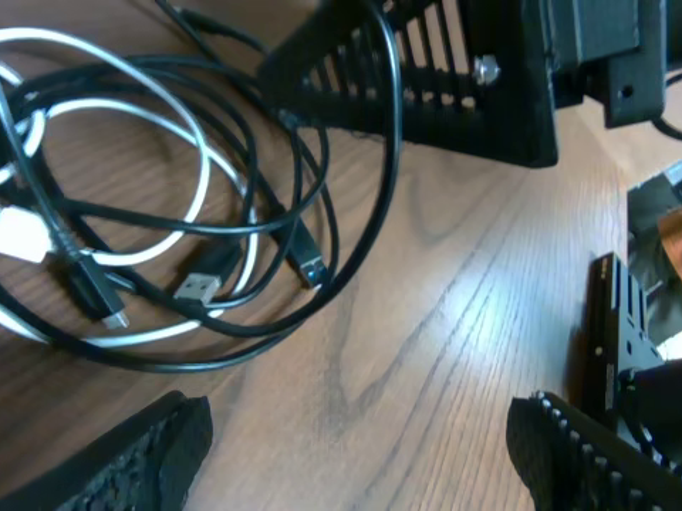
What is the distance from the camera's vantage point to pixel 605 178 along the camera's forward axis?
663 millimetres

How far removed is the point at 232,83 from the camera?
0.256m

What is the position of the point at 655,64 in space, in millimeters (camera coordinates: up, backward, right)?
(47, -108, 77)

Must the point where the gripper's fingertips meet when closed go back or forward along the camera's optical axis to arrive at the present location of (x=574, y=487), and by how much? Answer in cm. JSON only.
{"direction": "back", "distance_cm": 1.7}

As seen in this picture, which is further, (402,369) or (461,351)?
(461,351)

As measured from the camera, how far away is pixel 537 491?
0.304 feet

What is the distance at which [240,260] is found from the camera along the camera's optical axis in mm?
208

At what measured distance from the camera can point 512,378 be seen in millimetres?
293

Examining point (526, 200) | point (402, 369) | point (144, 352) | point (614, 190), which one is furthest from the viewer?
point (614, 190)

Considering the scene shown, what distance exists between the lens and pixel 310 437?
190 mm

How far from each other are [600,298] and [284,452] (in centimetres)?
35.8

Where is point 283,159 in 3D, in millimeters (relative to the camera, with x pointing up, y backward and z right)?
(52, -255, -31)

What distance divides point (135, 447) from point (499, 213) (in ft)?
1.185

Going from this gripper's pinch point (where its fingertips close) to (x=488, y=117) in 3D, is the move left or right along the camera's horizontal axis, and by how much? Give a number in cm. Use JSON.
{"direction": "right", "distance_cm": 3.3}

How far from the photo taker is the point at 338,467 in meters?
0.191

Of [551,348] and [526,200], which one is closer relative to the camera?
[551,348]

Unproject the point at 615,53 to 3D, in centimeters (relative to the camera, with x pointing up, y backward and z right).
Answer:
(4.9, -10.7, 6.6)

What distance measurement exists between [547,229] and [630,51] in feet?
1.179

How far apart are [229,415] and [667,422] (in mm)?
278

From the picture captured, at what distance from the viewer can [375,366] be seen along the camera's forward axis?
0.228 metres

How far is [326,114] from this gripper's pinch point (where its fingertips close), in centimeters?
8.4

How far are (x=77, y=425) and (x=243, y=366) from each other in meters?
0.060

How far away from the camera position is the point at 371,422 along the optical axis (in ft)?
0.694

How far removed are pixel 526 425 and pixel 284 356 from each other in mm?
120

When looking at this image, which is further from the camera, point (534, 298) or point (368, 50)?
point (534, 298)

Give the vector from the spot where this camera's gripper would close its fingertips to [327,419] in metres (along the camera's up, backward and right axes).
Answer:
(-0.037, -0.103, -0.009)

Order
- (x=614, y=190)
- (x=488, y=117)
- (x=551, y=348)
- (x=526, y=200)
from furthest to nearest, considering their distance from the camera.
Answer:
(x=614, y=190) > (x=526, y=200) > (x=551, y=348) > (x=488, y=117)
